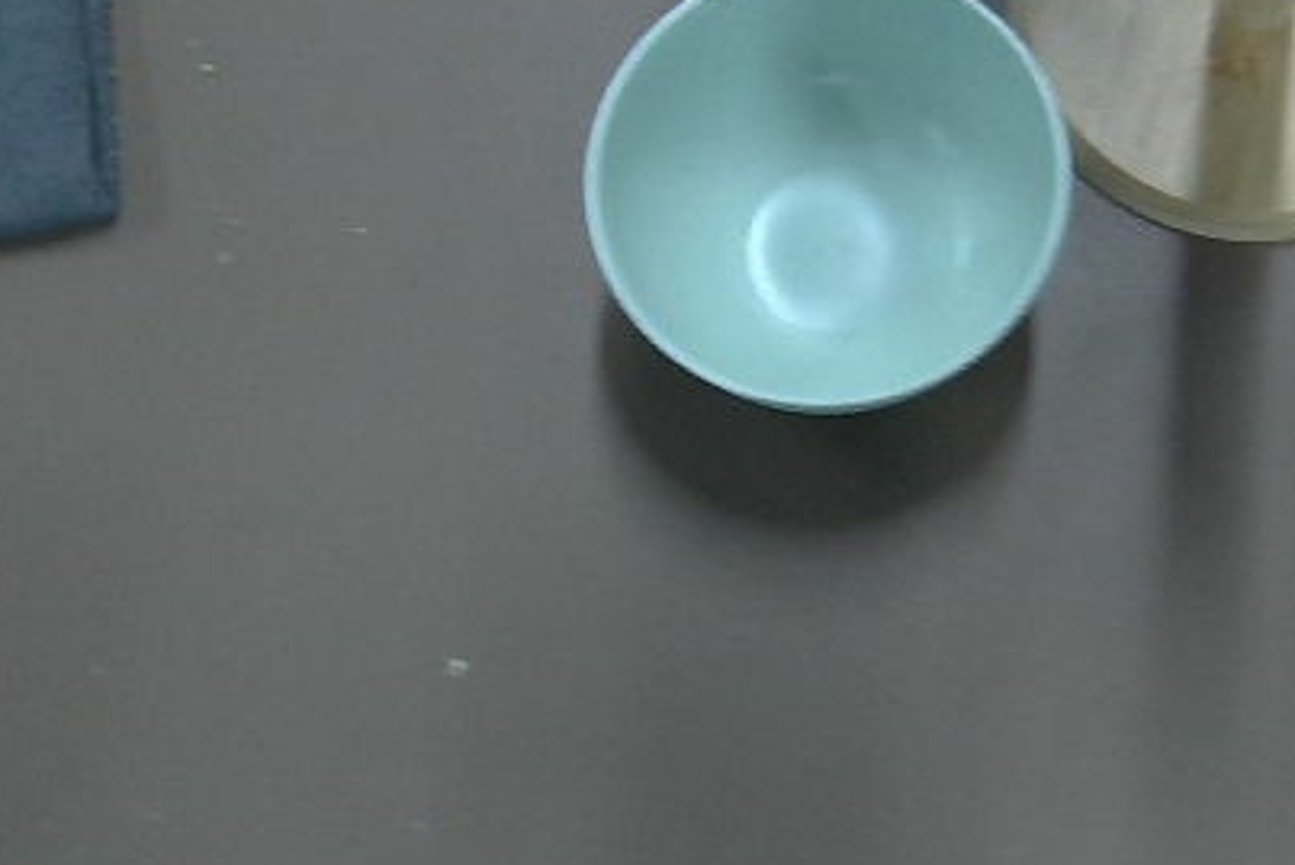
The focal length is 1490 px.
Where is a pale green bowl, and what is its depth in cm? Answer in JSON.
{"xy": [830, 146], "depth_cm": 46.0}
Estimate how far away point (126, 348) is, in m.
0.484
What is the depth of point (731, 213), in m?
0.456
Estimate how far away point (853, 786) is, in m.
0.437
